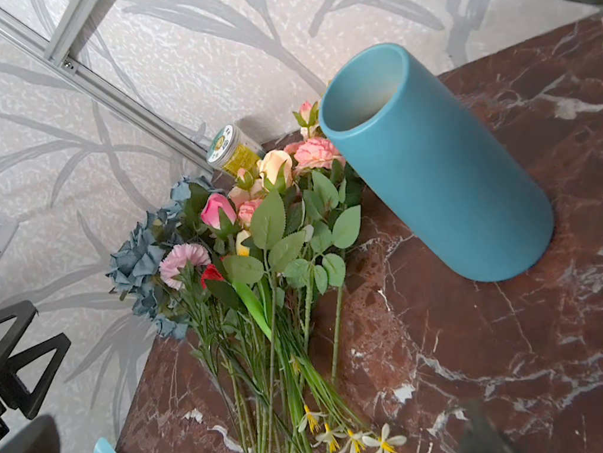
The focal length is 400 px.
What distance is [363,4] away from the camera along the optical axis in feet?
1.659

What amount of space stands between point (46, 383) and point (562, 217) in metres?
0.526

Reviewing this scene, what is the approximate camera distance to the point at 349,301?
0.489 metres

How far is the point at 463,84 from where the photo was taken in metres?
0.504

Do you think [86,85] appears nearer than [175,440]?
No

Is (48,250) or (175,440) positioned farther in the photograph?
(48,250)

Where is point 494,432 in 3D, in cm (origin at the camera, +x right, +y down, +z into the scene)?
(4.0, 4.0, 9.1)

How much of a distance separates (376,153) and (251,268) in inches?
10.24

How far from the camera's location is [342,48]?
22.65 inches

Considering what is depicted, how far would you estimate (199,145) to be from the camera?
91.8 cm

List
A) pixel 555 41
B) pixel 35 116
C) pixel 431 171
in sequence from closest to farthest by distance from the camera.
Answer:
1. pixel 431 171
2. pixel 555 41
3. pixel 35 116

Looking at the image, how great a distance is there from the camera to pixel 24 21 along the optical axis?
0.664m

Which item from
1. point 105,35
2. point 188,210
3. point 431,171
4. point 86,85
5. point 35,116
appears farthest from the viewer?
point 86,85

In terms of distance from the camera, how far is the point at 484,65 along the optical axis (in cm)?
49.5

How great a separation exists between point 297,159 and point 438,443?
1.079ft

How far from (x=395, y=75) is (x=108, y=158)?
27.78 inches

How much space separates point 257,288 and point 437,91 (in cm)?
32.1

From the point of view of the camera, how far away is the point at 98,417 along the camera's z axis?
759 millimetres

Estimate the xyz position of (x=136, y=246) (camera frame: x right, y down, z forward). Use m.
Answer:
(-0.249, 0.027, 0.572)

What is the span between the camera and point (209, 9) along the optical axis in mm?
560

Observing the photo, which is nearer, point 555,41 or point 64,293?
point 555,41

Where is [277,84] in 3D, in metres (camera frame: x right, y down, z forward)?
(-0.044, -0.227, 0.671)

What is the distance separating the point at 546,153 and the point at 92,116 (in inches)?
30.72
